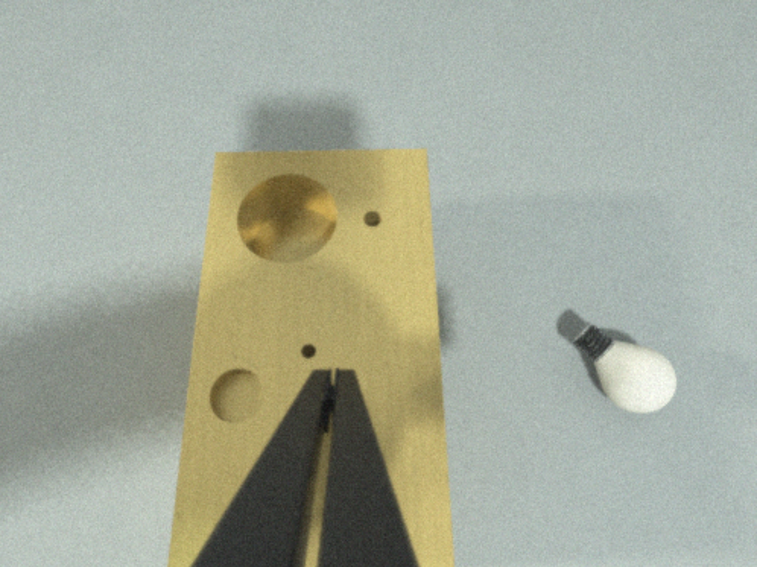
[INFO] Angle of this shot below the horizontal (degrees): 68
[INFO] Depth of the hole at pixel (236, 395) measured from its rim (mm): 8
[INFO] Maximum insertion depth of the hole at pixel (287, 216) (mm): 27
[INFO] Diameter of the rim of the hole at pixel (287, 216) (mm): 40
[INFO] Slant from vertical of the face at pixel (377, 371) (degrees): 90
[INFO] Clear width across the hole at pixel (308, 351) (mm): 5
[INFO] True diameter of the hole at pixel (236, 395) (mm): 19
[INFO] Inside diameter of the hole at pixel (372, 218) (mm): 7
